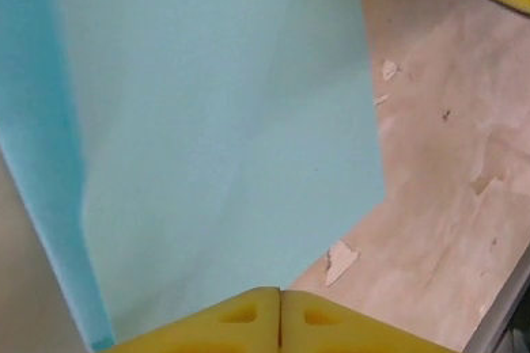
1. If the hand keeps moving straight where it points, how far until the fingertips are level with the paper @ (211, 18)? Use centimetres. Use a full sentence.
In the pointing direction, the distance still to close between the jaws and the paper @ (211, 18) is 3.6 cm.
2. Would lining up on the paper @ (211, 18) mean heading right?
no
